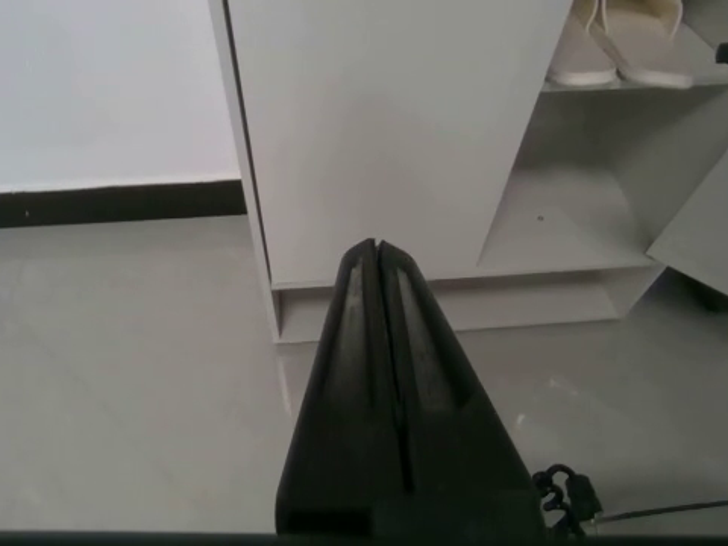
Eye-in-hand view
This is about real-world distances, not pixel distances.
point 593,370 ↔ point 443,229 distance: 32.0 centimetres
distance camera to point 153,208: 73.5 centimetres
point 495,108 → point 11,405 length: 63.9 centimetres
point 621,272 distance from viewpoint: 67.2 centimetres
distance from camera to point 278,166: 41.6 centimetres
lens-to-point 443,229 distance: 51.2 centimetres
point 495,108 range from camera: 40.6 centimetres
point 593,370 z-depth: 66.8 centimetres
